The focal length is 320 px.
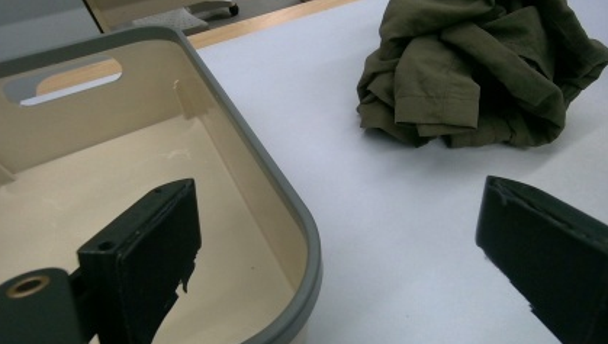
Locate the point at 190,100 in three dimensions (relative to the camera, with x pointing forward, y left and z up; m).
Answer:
(0.297, 0.107, 0.067)

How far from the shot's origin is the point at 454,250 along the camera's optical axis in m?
0.205

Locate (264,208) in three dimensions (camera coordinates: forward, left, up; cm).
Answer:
(18.3, 2.3, -2.1)

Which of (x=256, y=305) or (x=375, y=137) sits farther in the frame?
(x=375, y=137)

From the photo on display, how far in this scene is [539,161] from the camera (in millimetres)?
251

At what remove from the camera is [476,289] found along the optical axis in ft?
0.615

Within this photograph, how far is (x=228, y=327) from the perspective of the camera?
181 mm

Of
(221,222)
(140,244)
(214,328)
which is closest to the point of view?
(140,244)

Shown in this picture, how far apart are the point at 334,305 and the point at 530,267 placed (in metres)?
0.132

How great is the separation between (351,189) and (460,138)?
10.0 cm

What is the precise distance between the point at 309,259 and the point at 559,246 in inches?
2.81

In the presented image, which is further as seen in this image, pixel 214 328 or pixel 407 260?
pixel 407 260

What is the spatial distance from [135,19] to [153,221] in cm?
147.2

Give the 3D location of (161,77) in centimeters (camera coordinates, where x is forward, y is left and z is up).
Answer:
(28.1, 12.8, 8.5)

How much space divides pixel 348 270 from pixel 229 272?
3.01 inches

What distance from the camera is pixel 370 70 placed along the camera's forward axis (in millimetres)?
256

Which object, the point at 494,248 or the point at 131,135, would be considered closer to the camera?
the point at 494,248

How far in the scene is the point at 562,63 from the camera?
0.748 ft

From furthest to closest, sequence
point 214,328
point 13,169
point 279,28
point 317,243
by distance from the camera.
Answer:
point 279,28
point 13,169
point 214,328
point 317,243

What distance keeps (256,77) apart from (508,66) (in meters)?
0.245

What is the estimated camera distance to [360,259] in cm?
20.6

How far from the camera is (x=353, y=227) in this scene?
0.222 m

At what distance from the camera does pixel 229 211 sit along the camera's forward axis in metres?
0.233
